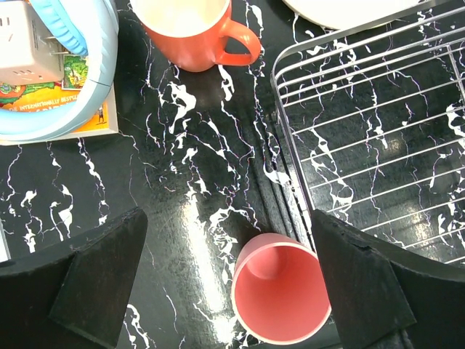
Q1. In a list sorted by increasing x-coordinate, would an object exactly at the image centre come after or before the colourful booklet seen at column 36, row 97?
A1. after

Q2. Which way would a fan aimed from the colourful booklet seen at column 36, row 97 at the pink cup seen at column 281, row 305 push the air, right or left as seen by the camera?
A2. right

